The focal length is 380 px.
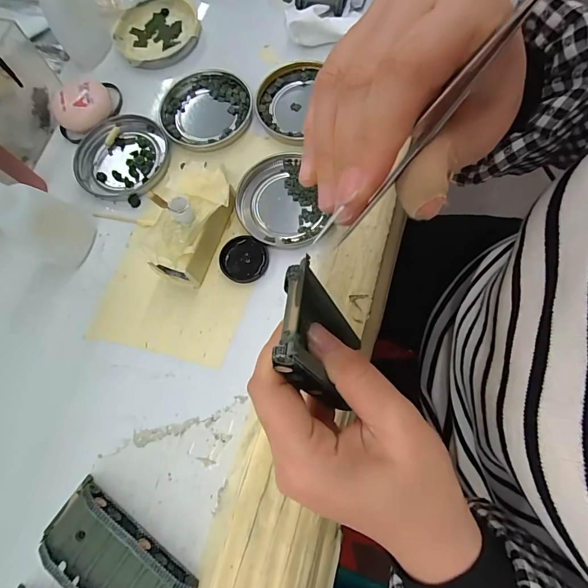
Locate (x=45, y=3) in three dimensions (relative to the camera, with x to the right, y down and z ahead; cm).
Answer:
(-20.8, -24.3, 31.8)

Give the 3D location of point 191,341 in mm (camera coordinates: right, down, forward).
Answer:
(-74, 34, 272)

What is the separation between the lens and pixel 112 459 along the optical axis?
0.25 meters

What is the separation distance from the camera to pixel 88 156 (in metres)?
0.33

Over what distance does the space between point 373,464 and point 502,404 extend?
86 millimetres

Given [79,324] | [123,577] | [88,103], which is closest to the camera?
[123,577]

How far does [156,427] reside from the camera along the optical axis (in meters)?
0.26

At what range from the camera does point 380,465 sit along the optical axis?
0.527ft

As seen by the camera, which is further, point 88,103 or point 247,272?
point 88,103

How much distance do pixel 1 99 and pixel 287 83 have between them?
232 mm

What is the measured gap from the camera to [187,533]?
0.776ft

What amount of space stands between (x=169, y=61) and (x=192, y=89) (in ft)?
0.13

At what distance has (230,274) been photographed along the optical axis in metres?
0.28

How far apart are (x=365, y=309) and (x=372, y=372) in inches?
3.88

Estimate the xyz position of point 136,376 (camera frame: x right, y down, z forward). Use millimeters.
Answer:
(-111, 58, 268)

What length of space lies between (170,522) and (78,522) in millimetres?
55

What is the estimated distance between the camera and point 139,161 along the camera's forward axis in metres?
0.32

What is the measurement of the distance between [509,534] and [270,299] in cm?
19.4

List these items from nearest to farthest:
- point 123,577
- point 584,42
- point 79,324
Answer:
point 584,42 → point 123,577 → point 79,324

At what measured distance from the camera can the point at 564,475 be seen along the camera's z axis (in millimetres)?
156

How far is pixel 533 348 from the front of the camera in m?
0.19

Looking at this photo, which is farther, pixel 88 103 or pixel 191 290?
pixel 88 103

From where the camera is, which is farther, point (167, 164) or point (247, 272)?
point (167, 164)
